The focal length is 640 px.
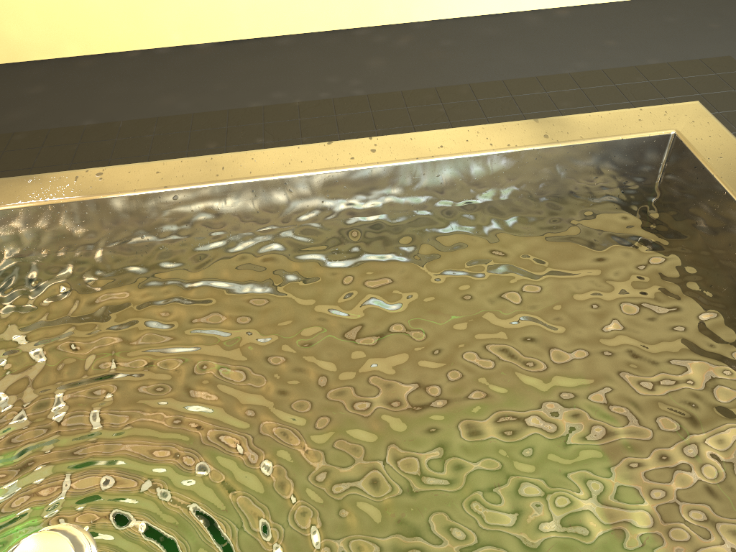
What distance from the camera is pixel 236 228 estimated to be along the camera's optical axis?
1.19 metres

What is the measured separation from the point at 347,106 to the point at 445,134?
167cm

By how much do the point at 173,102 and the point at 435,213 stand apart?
208 centimetres

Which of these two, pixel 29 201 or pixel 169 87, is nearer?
pixel 29 201

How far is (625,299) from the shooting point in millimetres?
1019

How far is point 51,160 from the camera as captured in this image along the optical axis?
259 cm

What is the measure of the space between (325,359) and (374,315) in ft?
0.37

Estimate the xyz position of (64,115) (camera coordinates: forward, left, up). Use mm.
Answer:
(2866, 1365, 679)

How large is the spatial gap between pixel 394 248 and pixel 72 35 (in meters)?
2.85

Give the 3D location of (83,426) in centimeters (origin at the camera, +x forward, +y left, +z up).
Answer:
(91, 40, -23)

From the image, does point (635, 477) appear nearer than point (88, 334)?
Yes

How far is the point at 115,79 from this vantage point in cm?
310

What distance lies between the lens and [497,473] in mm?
817

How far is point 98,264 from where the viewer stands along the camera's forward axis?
1.15 metres

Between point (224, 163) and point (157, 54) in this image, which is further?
point (157, 54)

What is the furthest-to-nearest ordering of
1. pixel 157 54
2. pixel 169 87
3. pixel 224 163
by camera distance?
1. pixel 157 54
2. pixel 169 87
3. pixel 224 163

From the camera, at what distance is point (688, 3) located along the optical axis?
341 centimetres

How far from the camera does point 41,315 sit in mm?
1066

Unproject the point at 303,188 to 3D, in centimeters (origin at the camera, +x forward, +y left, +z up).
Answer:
(115, 12, 14)

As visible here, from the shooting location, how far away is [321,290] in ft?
3.52

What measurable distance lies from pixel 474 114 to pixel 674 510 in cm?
214

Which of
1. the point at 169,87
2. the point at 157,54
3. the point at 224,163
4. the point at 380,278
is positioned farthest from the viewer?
the point at 157,54

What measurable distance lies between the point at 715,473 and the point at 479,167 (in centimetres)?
62
